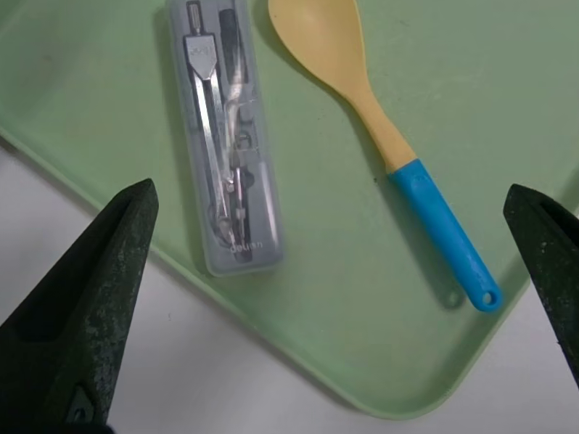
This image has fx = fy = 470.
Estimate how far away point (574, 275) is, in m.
0.092
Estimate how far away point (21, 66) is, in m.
0.206
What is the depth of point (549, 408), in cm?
23.1
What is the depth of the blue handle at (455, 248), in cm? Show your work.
Physical span ≈ 7.6 cm
Edge pixels: (403, 166), (494, 310)
Span in pixels = √((494 − 403)² + (310 − 166)²) = 170 px
Depth = focal length × physical span / span in pixels = 470 × 7.6 / 170 = 21.0 cm
